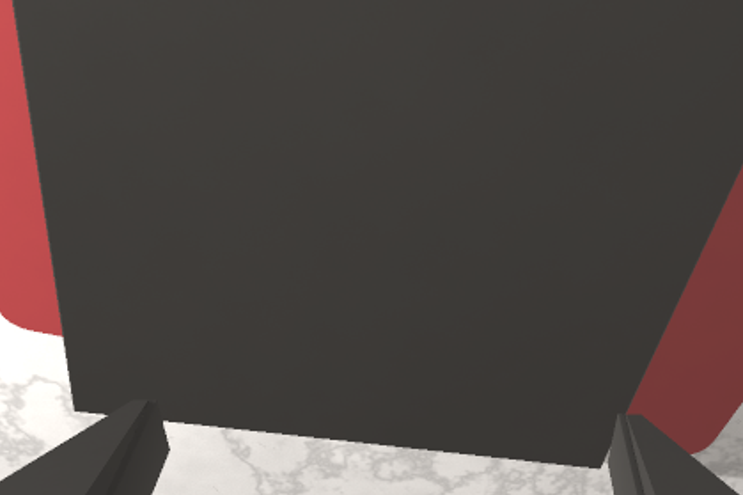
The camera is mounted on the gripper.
(1) How far are the fingers' ends from the box at pixel 369,135?
Solution: 8.6 centimetres
(2) The gripper tips — how far from the spot at 351,77?
Solution: 9.2 centimetres
(3) how far to the spot at 570,284 from the fingertips
Solution: 10.2 centimetres
